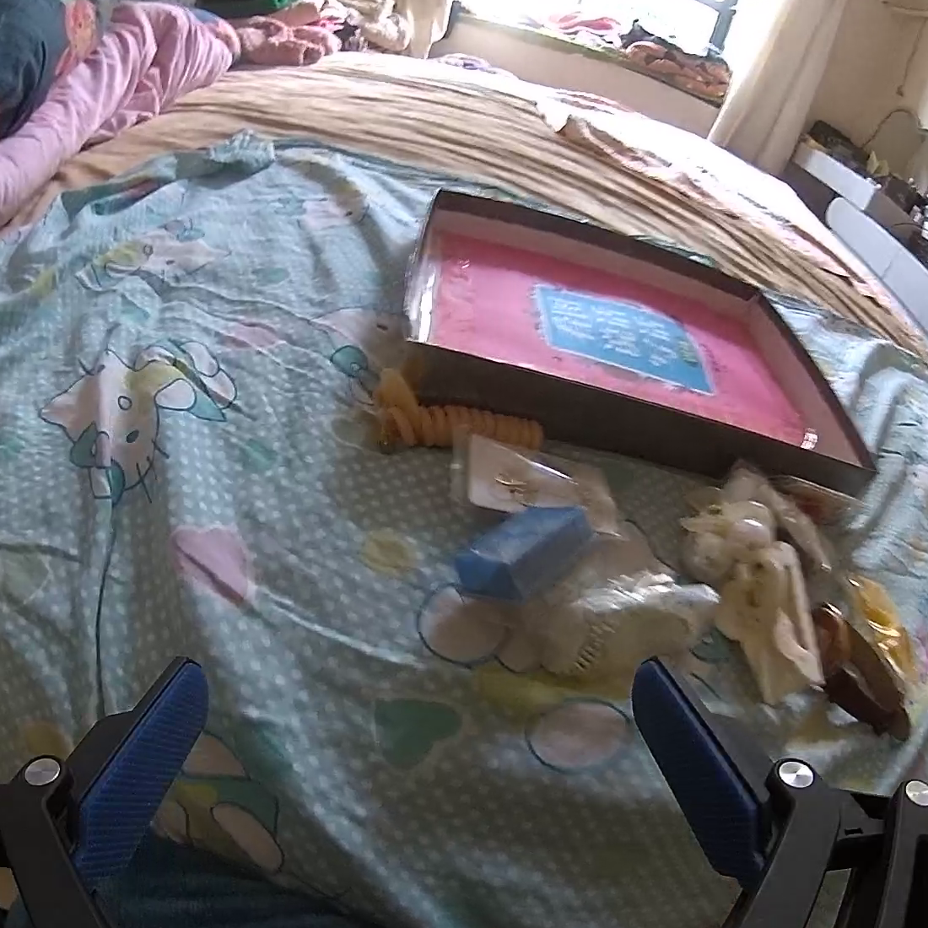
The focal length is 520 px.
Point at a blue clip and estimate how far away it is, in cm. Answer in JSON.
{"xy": [525, 554], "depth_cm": 15.9}
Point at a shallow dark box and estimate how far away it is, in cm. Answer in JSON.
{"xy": [622, 407], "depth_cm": 21.7}
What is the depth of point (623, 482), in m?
0.234
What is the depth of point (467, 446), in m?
0.214
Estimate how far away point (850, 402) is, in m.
0.330
